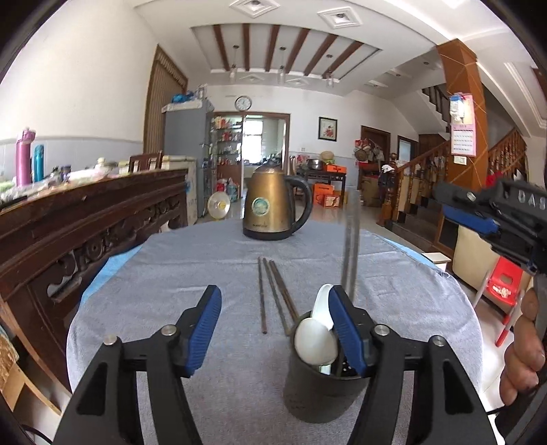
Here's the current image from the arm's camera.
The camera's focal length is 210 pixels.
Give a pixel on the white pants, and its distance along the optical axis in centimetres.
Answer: No white pants in view, so I can't say.
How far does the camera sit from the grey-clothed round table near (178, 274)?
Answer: 39.4 centimetres.
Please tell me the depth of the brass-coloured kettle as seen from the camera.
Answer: 58.4 centimetres.
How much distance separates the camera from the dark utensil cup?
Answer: 10.9 centimetres.
